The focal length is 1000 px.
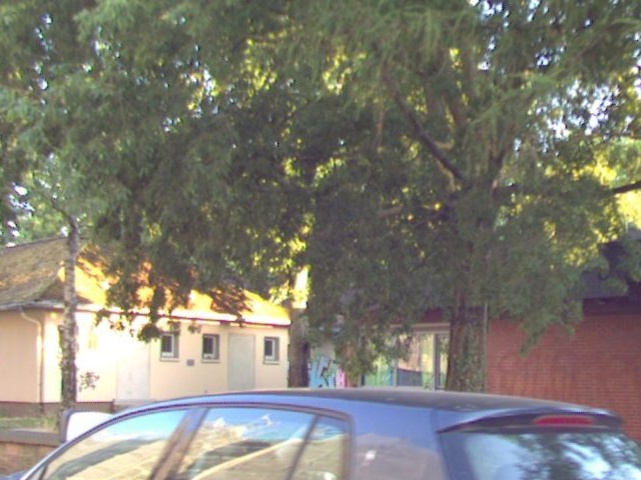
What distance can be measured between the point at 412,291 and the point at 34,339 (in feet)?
66.1

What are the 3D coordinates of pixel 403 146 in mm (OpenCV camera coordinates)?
(951, -1011, 11353)

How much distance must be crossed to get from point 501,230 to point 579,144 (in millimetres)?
1324

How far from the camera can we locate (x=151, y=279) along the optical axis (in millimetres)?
14001

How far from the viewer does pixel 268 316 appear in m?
34.3

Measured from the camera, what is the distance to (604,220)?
10181 millimetres

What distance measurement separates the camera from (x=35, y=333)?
1153 inches

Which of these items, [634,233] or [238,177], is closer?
[238,177]

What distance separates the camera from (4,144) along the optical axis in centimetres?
1254

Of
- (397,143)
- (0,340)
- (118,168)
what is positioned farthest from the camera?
(0,340)

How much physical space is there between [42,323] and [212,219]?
18097 millimetres

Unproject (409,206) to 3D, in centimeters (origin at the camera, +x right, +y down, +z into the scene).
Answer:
(122, -43, 1361)

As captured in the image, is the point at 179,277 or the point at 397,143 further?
the point at 179,277

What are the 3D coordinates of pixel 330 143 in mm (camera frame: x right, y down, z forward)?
(124, -1008, 11087)

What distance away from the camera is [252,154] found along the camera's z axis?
36.4 feet

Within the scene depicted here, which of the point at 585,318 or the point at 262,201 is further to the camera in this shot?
the point at 262,201

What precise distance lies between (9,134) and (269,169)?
3553 millimetres

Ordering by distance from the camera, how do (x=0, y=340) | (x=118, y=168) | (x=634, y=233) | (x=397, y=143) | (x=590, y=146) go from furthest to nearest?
(x=0, y=340) > (x=634, y=233) > (x=397, y=143) > (x=590, y=146) > (x=118, y=168)

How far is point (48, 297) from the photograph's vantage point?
94.8ft

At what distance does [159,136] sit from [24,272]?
2629 cm

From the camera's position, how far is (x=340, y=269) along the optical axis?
1137 centimetres

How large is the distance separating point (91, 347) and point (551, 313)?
1056 inches

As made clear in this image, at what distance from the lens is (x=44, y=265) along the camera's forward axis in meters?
33.6
